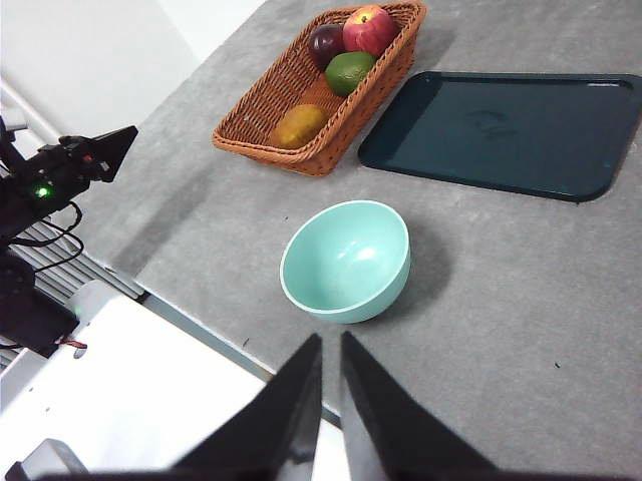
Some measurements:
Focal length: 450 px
How far away does the point at x=101, y=393 sit from the point where this was shot?
Options: 48.2 centimeters | 129.8 centimeters | 79.0 centimeters | 29.3 centimeters
48.2 centimeters
How far off is the point at x=64, y=91 from whoever took this picture?
Options: 223.0 centimeters | 364.3 centimeters | 136.5 centimeters
136.5 centimeters
What's the range from the camera to the point at x=307, y=135?
Options: 101.5 centimeters | 54.4 centimeters | 29.2 centimeters
54.4 centimeters
distance from camera to the point at x=507, y=191?
Options: 43.1 centimeters | 21.1 centimeters
43.1 centimeters
From where this photo was taken, how far away is the point at x=134, y=411?
Options: 20.7 centimeters | 45.1 centimeters
45.1 centimeters
Which is closer to the camera if you compare the point at x=70, y=169 and the point at x=600, y=167?
Options: the point at x=70, y=169 | the point at x=600, y=167
the point at x=600, y=167
Roughly how far is the point at x=307, y=135 from the point at x=600, y=167 in the actual scene?
Options: 57.8 centimeters | 30.8 centimeters
30.8 centimeters
